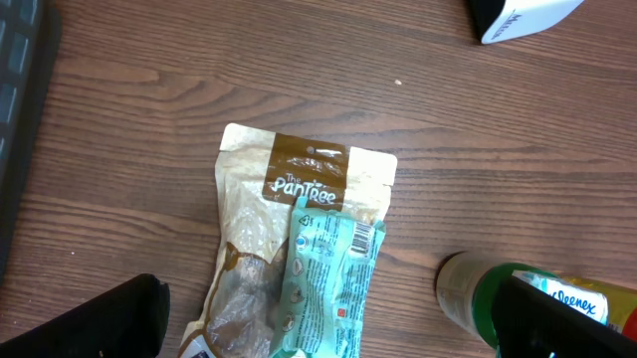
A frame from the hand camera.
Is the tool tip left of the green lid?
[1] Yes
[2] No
1
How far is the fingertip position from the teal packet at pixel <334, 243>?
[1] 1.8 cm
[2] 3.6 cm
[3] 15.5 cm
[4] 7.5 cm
3
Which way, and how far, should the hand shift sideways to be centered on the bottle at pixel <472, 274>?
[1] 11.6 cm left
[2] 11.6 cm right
2
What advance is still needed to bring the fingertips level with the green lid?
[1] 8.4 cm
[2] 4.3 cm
1
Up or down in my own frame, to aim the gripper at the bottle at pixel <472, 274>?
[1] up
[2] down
2
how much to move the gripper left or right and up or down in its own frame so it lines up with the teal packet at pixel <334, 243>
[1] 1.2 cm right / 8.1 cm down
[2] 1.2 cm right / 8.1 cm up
1
